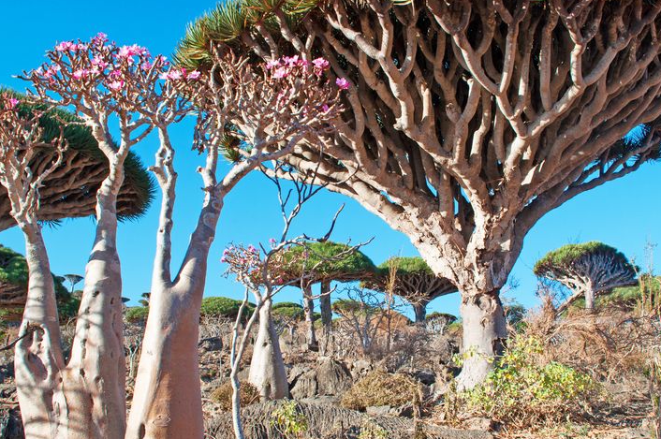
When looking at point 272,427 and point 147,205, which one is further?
point 147,205

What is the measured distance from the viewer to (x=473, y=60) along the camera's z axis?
735cm

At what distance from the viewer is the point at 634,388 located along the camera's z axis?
7951mm

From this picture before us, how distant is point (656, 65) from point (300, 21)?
172 inches

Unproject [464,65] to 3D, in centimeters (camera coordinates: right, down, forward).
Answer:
(150, -172, 767)

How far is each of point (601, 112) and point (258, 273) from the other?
15.1ft

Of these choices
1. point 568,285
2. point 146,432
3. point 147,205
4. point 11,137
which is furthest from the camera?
point 568,285

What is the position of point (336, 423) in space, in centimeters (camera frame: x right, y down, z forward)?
(5, 171, 578)

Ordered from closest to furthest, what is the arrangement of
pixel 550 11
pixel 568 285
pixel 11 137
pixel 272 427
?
pixel 11 137 < pixel 272 427 < pixel 550 11 < pixel 568 285

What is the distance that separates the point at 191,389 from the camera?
140 inches

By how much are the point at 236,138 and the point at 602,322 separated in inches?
228

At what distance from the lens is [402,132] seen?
8.78 meters

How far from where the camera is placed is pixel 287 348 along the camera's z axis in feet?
44.6

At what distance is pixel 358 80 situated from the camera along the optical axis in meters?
8.51

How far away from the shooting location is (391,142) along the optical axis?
8.59 m

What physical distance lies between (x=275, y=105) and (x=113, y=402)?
6.91ft

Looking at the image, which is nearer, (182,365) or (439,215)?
(182,365)

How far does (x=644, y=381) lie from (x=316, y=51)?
18.9 ft

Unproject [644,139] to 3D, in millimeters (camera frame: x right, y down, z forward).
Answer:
(4584, -1177, 9849)

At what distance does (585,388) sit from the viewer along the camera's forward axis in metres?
6.68

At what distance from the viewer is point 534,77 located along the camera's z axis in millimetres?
8164

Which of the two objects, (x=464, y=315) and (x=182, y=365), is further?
(x=464, y=315)

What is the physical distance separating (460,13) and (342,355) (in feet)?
21.8
